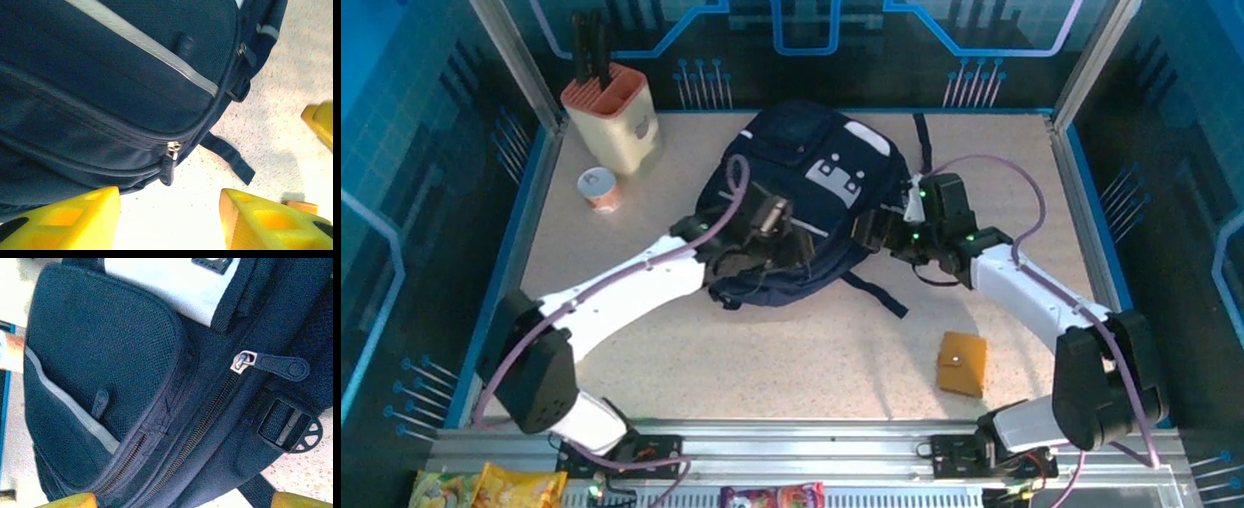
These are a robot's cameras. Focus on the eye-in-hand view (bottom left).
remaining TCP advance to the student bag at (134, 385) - 8 cm
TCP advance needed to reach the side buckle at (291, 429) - 6 cm
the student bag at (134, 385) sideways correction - 3 cm to the left
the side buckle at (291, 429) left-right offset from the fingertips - 7 cm to the right
